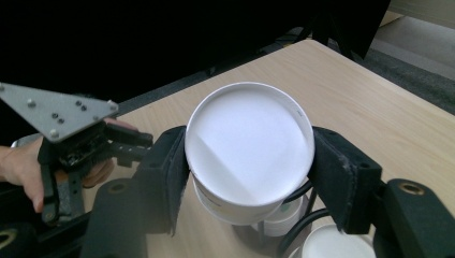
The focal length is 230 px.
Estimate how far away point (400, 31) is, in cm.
165.3
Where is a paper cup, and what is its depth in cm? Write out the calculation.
Pixel: (250, 137)
Edges: (199, 104), (289, 193)
Span in the image = √((289 − 199)² + (193 − 104)²) = 127 px
Physical span ≈ 4.7 cm
Distance from the camera = focal length × physical span ÷ span in the image = 230 × 4.7 ÷ 127 = 8.5 cm
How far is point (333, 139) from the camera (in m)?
0.088
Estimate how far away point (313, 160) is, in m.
0.094
